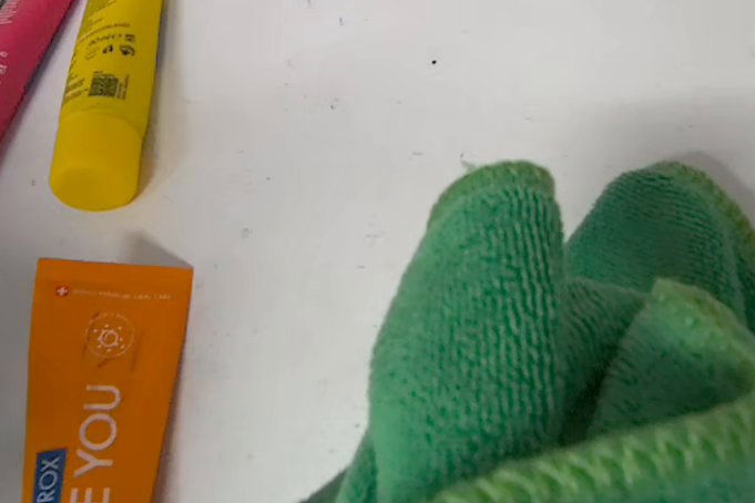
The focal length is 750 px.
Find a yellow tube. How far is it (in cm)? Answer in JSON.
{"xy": [95, 165], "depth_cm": 23.6}
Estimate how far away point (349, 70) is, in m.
0.221
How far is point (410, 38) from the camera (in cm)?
21.5
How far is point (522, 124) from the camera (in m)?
0.189
